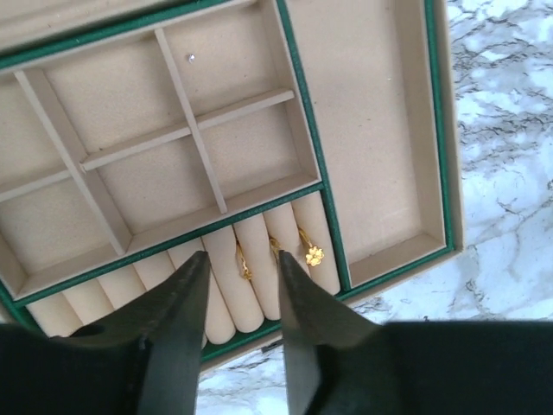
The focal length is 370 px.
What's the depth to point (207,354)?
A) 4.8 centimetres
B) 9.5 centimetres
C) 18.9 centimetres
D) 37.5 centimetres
C
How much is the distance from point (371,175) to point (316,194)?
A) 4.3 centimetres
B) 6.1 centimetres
A
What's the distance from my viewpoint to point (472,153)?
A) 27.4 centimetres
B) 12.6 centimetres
A
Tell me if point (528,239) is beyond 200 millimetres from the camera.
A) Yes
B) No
A
